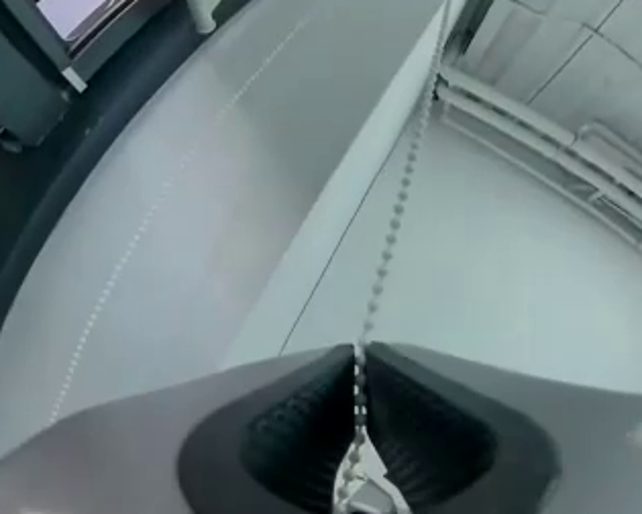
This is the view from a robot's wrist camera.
Q: Between the spot at pixel x=473, y=241 and the spot at pixel x=204, y=56, what's closest to the camera?
A: the spot at pixel x=204, y=56
Q: Find the depth of the spot at pixel x=155, y=384.
A: 10.2 inches
Q: Estimate how far from the lens the spot at pixel x=223, y=313 is.
A: 10.5 inches
Q: I'm trying to figure out how much farther back the spot at pixel x=626, y=72 is than the spot at pixel x=176, y=135. Any idea?
A: 30.1 inches
Q: Distance of the spot at pixel x=522, y=170 from camera < 100 inches?
A: yes
Q: The spot at pixel x=176, y=135 from the spot at pixel x=223, y=313, distance?
A: 7.3 inches
